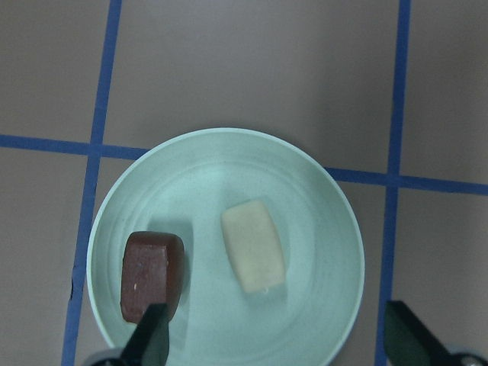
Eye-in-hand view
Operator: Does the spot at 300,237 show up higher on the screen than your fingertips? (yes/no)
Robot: Yes.
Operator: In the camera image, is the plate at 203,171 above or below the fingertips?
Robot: Above.
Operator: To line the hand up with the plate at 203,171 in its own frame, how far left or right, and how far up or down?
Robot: Left: 4.6 cm, then up: 5.5 cm.
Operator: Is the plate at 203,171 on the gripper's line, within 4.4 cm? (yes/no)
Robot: No.
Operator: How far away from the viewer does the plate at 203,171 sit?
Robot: About 27.7 cm.
